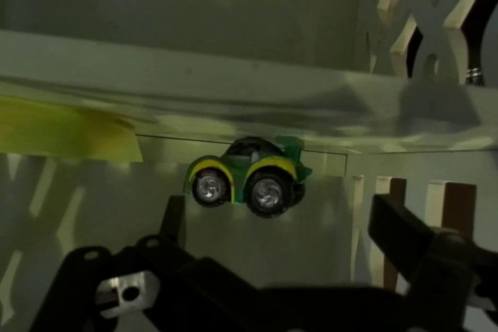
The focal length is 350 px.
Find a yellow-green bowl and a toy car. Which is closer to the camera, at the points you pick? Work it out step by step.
Yellow-green bowl: pixel (19, 125), depth ≈ 14.4 cm
Toy car: pixel (242, 169), depth ≈ 21.4 cm
Comparison: 14.4 < 21.4
Closer: yellow-green bowl
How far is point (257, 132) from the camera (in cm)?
20.3
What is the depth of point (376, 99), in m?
0.11
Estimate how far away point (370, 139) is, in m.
0.18
